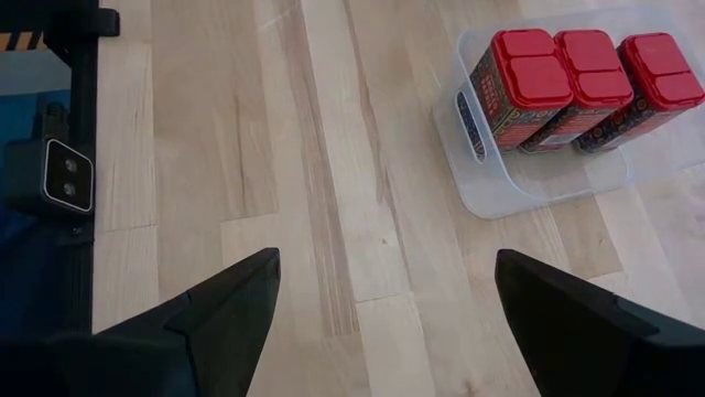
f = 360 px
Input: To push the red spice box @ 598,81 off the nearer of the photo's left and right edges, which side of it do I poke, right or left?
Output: Left
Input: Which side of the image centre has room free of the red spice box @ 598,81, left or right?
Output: Left
